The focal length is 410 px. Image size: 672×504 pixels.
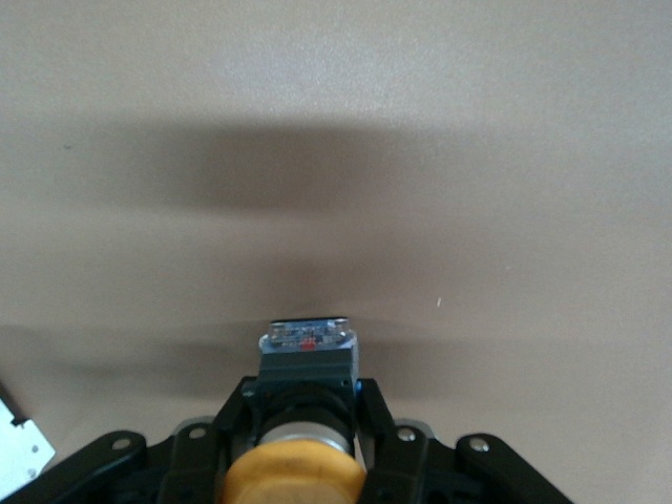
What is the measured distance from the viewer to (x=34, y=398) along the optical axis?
176 mm

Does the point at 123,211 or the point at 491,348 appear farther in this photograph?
the point at 491,348

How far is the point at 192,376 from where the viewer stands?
0.576ft

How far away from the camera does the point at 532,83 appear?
0.146m

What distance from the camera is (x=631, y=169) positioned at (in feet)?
0.511

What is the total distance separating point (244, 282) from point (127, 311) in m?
0.050

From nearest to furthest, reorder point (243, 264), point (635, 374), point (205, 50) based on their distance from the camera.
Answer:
point (205, 50) → point (243, 264) → point (635, 374)

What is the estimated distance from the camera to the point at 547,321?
0.174 metres

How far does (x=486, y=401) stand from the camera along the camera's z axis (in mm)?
184

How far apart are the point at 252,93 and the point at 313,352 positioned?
94 mm

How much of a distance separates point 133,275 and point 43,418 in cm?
8.3

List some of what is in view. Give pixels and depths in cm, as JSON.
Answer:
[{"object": "yellow button", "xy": [296, 477], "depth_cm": 9.6}]

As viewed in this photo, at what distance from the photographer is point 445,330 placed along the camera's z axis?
0.173m

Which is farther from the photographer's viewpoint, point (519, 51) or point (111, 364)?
point (111, 364)

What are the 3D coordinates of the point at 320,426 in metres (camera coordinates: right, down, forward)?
(-0.005, 0.048, 0.113)

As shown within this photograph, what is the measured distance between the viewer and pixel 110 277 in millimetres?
162

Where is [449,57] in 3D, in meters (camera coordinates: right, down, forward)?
(0.039, -0.069, 0.142)

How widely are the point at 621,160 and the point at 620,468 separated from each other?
0.152 metres
